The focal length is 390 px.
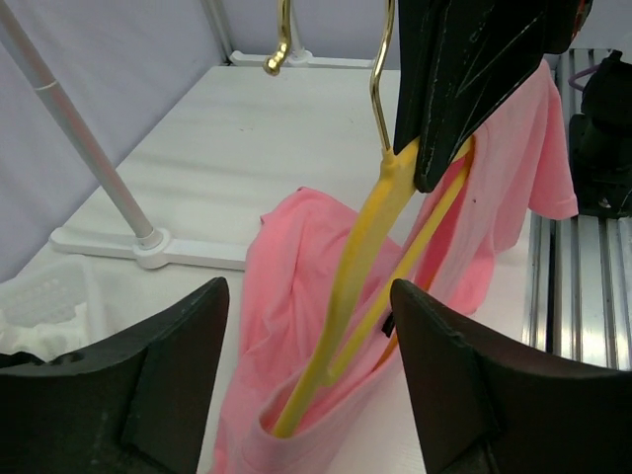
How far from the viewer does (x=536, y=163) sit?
1.040 feet

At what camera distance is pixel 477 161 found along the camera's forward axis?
20.7cm

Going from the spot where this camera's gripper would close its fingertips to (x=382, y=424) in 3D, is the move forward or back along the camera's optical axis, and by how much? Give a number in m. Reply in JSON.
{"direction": "forward", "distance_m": 0.217}

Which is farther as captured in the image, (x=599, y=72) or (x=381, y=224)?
(x=599, y=72)

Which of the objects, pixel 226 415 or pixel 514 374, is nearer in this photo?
pixel 514 374

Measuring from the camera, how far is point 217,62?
937 millimetres

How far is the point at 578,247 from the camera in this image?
44.9 centimetres

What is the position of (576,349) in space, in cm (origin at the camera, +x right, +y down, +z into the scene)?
(25.7, 10.8, 37.8)

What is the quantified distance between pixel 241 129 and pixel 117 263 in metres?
0.327

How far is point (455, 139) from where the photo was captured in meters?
0.159

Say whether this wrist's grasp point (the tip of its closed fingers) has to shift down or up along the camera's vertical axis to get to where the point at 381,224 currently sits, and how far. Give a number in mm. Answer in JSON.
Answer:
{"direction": "up", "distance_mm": 25}

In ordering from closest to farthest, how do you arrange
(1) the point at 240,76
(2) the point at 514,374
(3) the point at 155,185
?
(2) the point at 514,374 < (3) the point at 155,185 < (1) the point at 240,76

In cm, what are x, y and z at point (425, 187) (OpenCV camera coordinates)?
(4.4, -2.2, 15.9)

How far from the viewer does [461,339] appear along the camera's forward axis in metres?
0.088

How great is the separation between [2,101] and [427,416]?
682mm

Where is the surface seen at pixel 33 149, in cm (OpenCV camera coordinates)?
(-43.4, -13.9, 58.1)

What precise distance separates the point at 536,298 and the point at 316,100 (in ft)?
1.718

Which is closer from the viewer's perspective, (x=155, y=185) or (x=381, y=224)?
(x=381, y=224)

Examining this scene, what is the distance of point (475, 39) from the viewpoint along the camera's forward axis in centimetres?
13.4

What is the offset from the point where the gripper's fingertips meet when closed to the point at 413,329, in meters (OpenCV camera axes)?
(0.032, 0.009, -0.028)

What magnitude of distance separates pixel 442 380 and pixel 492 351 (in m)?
0.019

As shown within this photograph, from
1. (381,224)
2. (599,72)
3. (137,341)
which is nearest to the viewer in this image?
(137,341)

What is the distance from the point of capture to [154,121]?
0.789 meters

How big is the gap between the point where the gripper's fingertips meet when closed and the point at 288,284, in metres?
0.301

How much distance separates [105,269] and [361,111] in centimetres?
49.7

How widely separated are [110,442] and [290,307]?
0.376m

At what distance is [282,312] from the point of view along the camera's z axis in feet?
1.421
